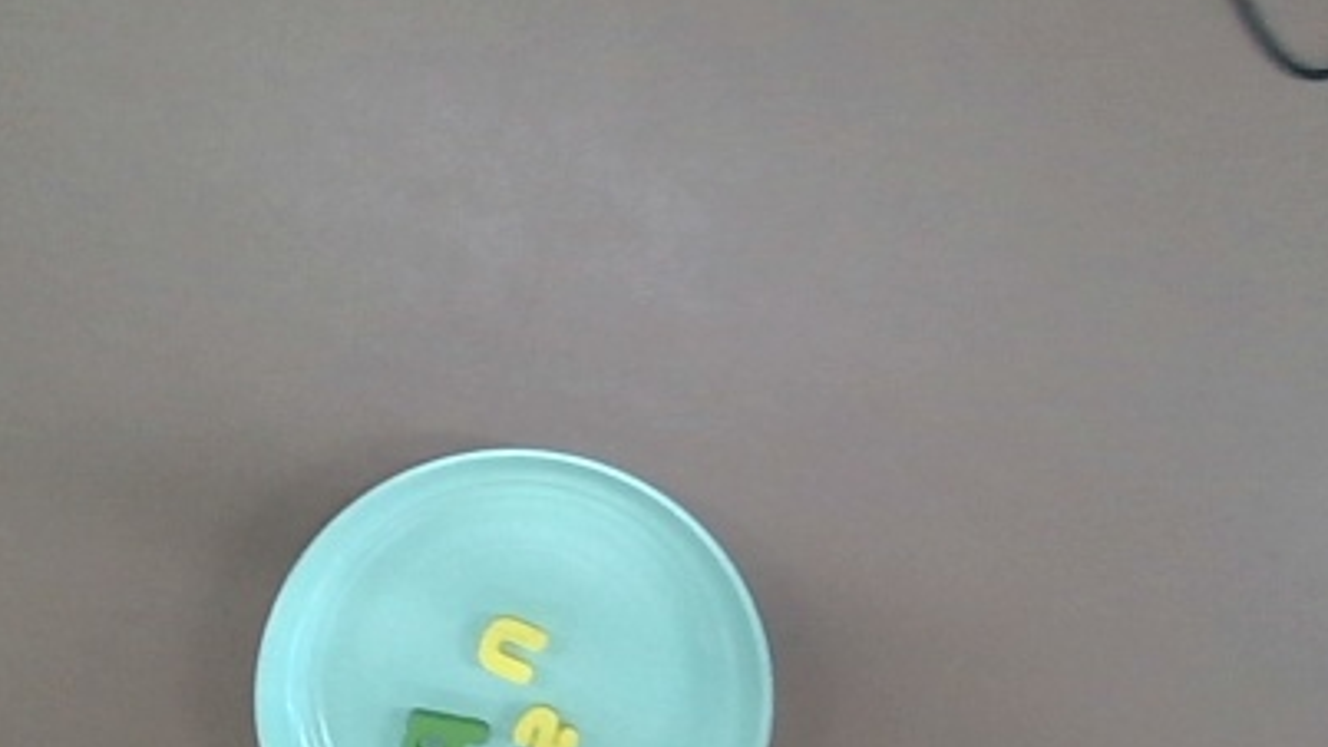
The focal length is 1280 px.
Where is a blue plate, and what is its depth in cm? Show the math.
Location: (513, 689)
Edge pixels: (256, 697), (771, 697)
Apparent size = 771 - 256 = 515 px
Physical size ≈ 19.9 cm
Distance = focal length × physical size / apparent size = 1280 × 19.9 / 515 = 49.5 cm
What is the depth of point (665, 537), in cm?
50.1
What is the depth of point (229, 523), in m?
0.503
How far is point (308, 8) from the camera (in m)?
0.473
